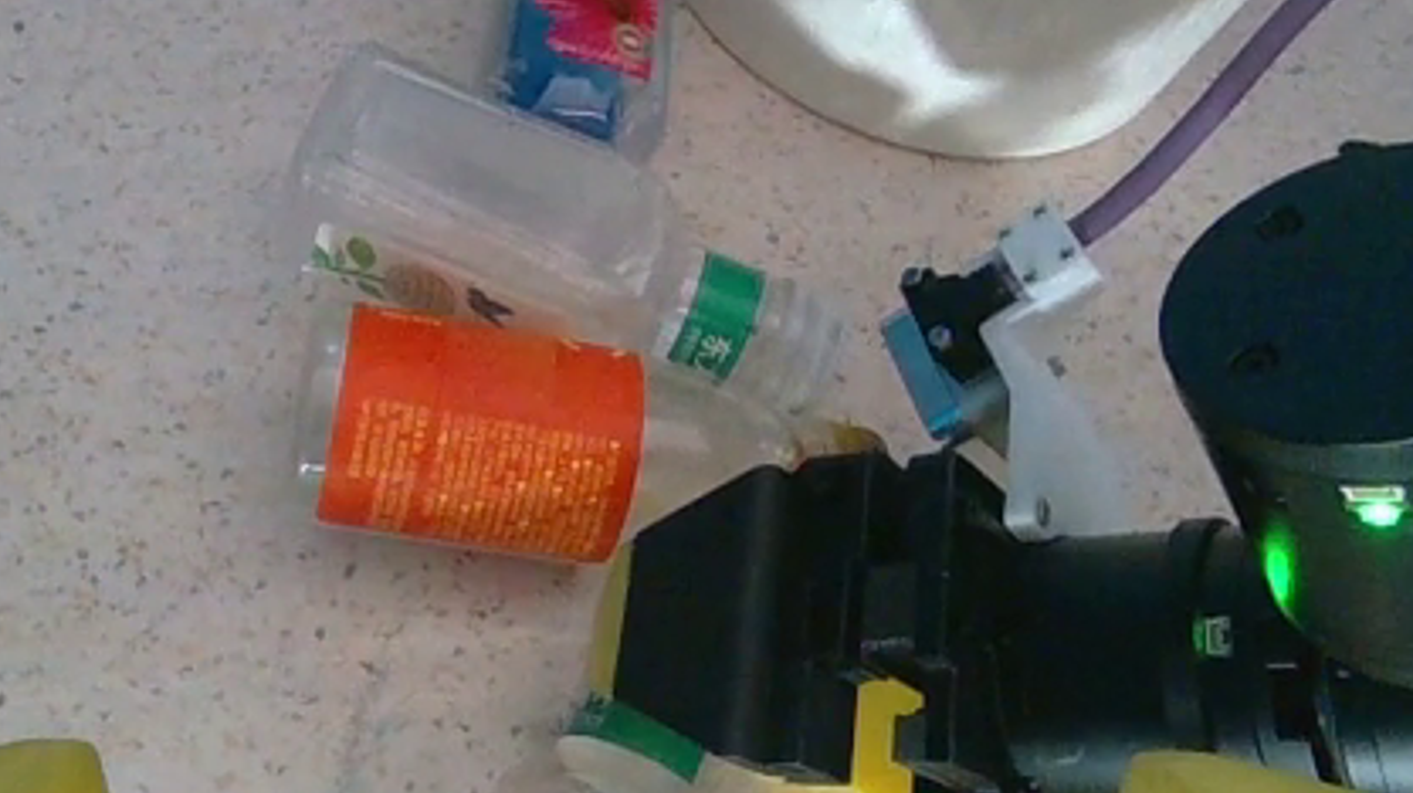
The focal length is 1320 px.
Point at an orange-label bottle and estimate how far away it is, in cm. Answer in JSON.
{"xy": [496, 438], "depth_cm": 31.9}
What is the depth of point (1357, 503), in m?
0.170
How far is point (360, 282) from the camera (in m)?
0.371
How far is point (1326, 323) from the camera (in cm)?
17.8
